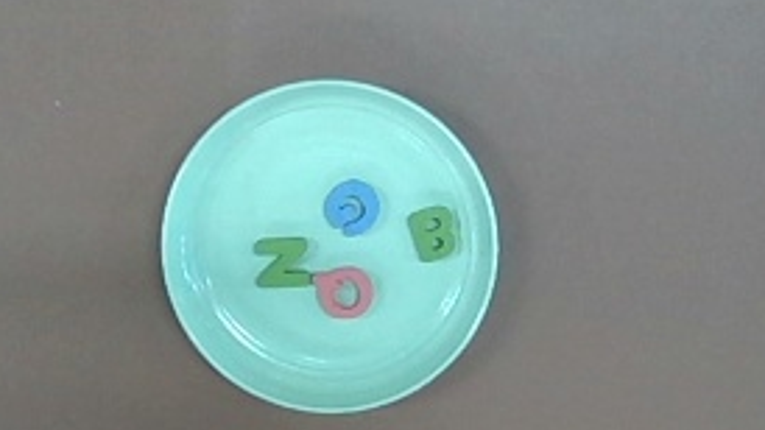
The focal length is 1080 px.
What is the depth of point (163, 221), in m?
0.66
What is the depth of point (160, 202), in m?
0.66
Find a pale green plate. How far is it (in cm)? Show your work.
Location: (328, 294)
Edges: (163, 247), (495, 247)
Span in pixels = 495 - 163 = 332 px
Physical span ≈ 19.7 cm
Depth = focal length · physical span / span in pixels = 1080 · 19.7 / 332 = 64.1 cm
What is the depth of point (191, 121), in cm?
65.0
